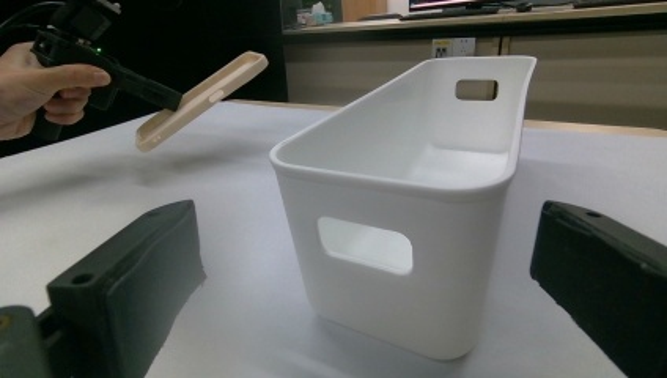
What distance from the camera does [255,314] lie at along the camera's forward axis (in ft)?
0.65

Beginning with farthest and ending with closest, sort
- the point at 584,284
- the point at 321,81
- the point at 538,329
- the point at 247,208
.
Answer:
the point at 321,81, the point at 247,208, the point at 538,329, the point at 584,284

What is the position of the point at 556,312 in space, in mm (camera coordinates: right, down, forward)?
(120, 67, 182)

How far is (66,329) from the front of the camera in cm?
5.6

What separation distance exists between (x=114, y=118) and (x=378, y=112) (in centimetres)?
146.7

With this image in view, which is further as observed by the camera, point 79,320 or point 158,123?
point 158,123

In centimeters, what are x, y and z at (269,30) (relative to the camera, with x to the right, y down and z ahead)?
(-26.1, -65.0, 140.9)

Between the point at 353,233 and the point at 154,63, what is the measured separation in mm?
1560

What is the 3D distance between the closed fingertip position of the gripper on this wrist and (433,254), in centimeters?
3.5

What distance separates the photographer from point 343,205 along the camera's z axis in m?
0.13

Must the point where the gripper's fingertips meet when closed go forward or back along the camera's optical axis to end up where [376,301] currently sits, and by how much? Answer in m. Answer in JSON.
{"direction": "forward", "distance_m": 0.042}

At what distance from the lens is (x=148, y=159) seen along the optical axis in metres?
0.44

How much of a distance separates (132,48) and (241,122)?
3.817ft

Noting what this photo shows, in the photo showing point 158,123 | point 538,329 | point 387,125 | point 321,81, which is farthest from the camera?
point 321,81

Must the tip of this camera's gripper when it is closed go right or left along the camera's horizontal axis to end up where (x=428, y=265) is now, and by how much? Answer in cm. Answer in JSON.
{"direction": "right", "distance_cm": 2.7}

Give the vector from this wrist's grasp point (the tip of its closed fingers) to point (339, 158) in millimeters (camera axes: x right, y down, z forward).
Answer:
(-5, -25, 97)

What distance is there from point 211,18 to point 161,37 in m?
0.23

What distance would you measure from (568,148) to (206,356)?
37.8cm

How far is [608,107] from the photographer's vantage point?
1.24 metres

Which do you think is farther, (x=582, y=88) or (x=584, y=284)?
(x=582, y=88)

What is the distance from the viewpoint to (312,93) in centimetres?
184.7

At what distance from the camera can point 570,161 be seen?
1.079ft

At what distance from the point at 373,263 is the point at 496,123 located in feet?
0.88

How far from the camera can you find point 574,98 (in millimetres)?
1282

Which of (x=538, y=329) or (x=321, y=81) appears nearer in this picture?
(x=538, y=329)

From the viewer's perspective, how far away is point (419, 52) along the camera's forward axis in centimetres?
146.9

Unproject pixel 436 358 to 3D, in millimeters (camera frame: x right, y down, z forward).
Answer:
(48, 79, 158)
